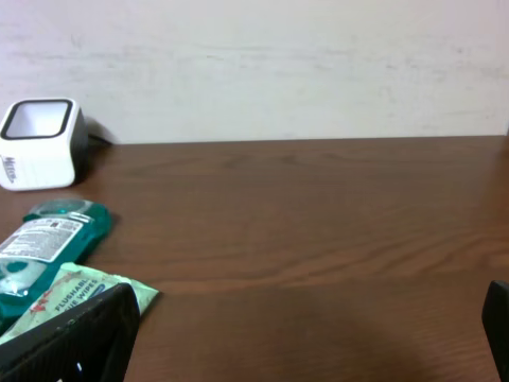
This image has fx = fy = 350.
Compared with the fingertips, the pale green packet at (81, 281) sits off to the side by 18.1 cm to the left.
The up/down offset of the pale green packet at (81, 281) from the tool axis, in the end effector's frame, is 11.0 cm down.
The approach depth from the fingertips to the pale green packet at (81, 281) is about 14.5 cm.
